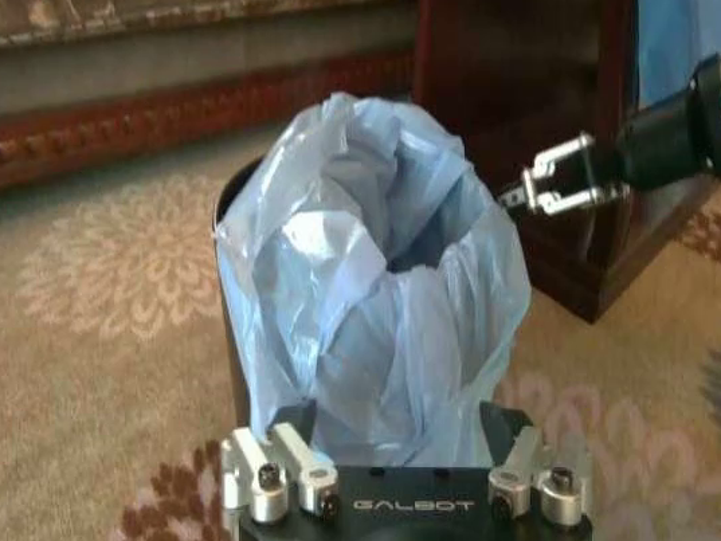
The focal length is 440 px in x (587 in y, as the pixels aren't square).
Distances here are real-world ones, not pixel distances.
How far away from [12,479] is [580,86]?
0.820 m

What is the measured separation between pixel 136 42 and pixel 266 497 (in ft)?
2.932

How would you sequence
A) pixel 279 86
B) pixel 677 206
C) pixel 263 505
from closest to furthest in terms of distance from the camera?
pixel 263 505, pixel 677 206, pixel 279 86

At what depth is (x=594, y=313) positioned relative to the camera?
67.7 centimetres

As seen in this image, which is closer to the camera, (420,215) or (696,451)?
(420,215)

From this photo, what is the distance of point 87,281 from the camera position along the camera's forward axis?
2.394 feet

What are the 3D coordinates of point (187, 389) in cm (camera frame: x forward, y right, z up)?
(57.3, -22.4, -11.6)

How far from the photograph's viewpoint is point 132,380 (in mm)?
581

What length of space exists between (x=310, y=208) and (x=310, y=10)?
2.947 feet

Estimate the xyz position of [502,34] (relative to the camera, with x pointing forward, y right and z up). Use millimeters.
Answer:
(726, 240, 299)

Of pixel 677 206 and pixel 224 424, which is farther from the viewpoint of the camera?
pixel 677 206

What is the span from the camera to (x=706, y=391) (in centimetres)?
58.7

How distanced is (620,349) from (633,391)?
0.069m

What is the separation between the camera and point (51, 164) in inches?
31.64

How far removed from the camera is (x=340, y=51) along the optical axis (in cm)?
115.3

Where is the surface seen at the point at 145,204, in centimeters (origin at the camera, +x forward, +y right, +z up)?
(91.5, -44.1, 10.2)

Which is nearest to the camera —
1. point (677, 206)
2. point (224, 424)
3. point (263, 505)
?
point (263, 505)

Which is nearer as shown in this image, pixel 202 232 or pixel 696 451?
pixel 696 451

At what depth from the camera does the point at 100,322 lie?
2.155 ft

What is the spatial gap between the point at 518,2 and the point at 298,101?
0.573 m

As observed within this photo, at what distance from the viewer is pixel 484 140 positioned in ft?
2.654

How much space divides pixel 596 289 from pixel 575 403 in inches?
6.73

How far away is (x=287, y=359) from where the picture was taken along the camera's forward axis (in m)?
0.253
